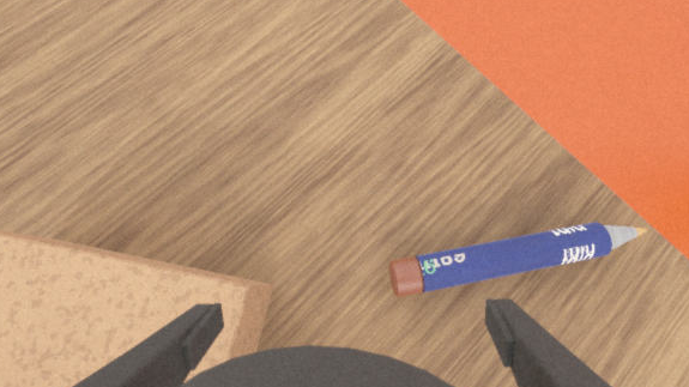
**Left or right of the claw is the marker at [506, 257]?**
To bring the tool in line with the marker at [506, 257], nudge it right.

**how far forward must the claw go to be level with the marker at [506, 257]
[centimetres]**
The fingertips would come level with the marker at [506, 257] after a forward move of 6.1 cm.

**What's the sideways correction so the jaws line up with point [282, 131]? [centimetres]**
Relative to the jaws, the side-to-side position of point [282, 131] is 4.4 cm to the left.

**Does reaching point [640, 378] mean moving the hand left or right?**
In this image, point [640, 378] sits on the gripper's right.

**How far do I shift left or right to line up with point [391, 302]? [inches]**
For the fingers to line up with point [391, 302], the hand should shift 0.5 in to the right.

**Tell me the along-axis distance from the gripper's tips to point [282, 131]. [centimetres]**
The forward distance from the fingertips along the gripper's axis to point [282, 131] is 9.8 cm.

